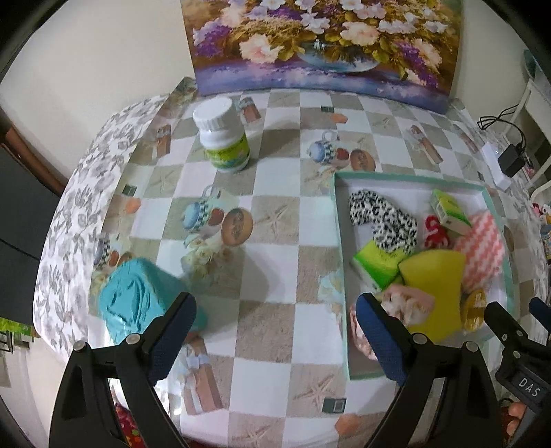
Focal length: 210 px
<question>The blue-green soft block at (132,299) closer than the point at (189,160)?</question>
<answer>Yes</answer>
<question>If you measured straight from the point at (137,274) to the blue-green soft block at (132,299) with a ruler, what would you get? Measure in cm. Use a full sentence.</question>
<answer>Measured point to point, the point at (137,274) and the blue-green soft block at (132,299) are 2.3 cm apart.</answer>
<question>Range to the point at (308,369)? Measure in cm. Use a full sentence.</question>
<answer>The camera's distance to the point at (308,369) comes out to 18.8 cm.</answer>
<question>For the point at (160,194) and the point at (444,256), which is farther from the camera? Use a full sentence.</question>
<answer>Of the two, the point at (160,194) and the point at (444,256), the farther is the point at (160,194).</answer>
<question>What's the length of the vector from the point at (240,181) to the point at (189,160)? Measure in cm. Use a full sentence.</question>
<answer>The point at (240,181) and the point at (189,160) are 10.8 cm apart.</answer>
